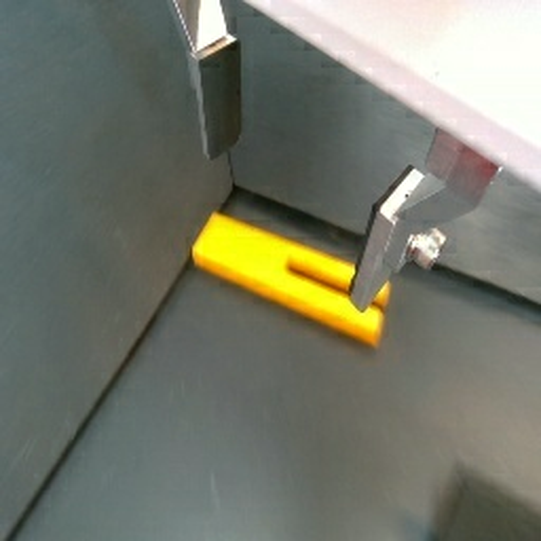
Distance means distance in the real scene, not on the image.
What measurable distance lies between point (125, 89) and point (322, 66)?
159mm

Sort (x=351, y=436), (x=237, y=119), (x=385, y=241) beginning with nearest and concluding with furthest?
(x=385, y=241)
(x=237, y=119)
(x=351, y=436)

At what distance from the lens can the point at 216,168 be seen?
0.986ft

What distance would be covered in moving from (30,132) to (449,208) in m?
0.242

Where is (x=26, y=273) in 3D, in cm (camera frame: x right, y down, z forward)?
(-14.7, 0.0, 20.2)

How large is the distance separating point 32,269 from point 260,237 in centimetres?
15.8

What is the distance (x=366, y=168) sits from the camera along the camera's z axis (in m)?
0.266

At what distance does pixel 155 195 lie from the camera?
0.261 m

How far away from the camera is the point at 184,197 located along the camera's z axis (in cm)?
27.7

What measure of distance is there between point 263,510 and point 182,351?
3.87 inches

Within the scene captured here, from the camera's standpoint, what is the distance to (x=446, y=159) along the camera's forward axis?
97mm

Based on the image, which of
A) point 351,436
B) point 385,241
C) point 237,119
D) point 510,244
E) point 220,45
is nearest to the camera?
point 385,241

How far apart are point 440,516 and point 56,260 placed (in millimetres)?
257

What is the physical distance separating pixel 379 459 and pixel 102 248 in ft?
0.687

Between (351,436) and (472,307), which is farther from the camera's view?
(472,307)

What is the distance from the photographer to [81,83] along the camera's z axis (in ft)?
0.770

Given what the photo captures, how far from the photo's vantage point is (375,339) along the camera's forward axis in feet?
0.739

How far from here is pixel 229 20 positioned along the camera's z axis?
0.998ft

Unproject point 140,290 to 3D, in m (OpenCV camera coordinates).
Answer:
(-0.092, 0.010, 0.245)

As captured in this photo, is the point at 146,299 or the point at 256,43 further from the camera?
the point at 256,43

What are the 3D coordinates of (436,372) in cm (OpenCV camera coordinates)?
(11.5, 5.0, 21.9)

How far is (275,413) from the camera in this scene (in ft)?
0.702

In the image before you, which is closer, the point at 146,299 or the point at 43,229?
the point at 43,229
